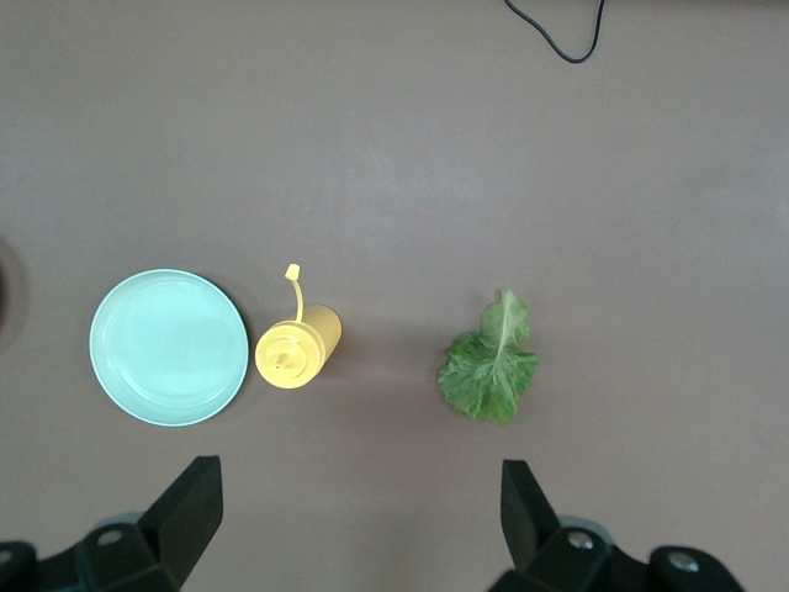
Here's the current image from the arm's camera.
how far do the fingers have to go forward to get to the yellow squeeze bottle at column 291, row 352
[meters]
0.275 meters
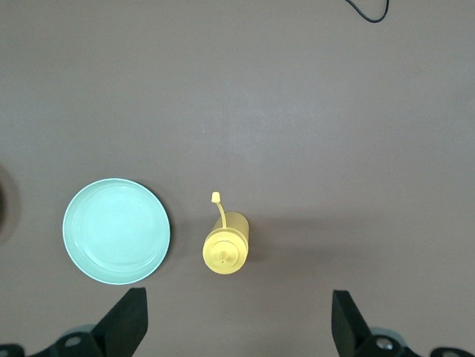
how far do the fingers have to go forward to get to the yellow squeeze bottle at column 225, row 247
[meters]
0.260 meters
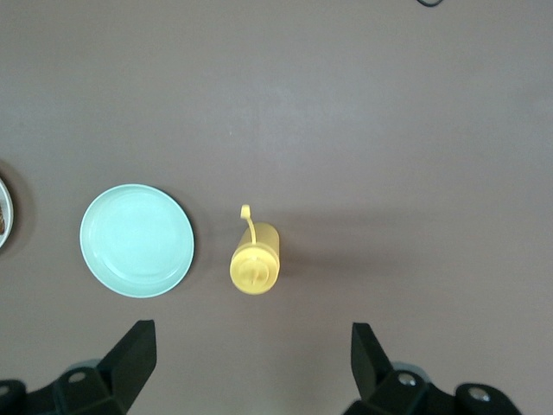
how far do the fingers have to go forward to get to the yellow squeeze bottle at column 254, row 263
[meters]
0.246 meters
